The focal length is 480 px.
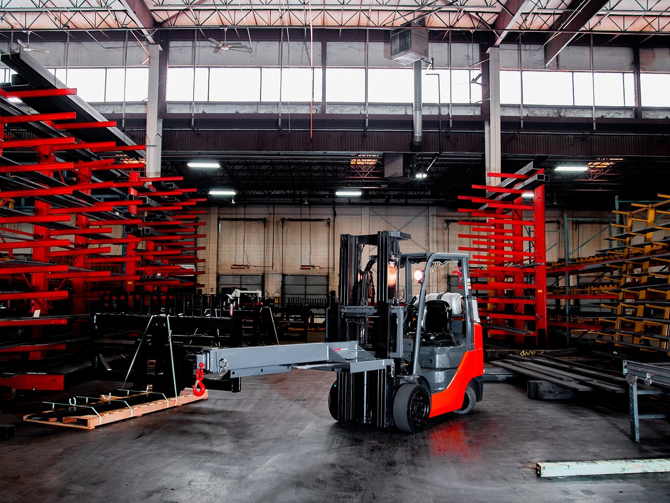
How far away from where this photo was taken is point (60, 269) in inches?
355

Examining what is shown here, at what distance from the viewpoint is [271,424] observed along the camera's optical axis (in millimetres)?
7163

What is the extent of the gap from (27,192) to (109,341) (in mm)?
3093

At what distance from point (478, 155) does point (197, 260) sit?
40.5ft

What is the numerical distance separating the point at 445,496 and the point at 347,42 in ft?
65.3

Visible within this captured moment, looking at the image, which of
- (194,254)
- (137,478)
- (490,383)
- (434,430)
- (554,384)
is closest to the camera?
(137,478)

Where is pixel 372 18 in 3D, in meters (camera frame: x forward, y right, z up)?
(20.77, 1.60, 9.95)

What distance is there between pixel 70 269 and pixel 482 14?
60.2 ft

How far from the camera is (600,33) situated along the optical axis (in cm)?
1996

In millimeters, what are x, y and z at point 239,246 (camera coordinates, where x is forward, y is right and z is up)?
(28815, -5715, 281)

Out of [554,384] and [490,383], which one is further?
[490,383]

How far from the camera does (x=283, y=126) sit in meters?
19.8

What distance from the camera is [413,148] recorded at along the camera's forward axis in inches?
774

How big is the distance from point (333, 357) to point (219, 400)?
377 cm

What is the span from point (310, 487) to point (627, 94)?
23.0 m

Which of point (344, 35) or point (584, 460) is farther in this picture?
point (344, 35)

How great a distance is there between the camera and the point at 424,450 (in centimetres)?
602

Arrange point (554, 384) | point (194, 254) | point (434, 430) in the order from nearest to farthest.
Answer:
point (434, 430) < point (554, 384) < point (194, 254)

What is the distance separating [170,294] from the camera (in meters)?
8.89

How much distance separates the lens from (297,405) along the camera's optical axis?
8.54 metres

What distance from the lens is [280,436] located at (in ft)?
21.5

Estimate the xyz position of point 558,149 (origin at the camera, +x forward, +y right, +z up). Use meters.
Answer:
(20.39, 9.28, 4.23)

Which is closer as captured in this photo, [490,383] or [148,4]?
[490,383]
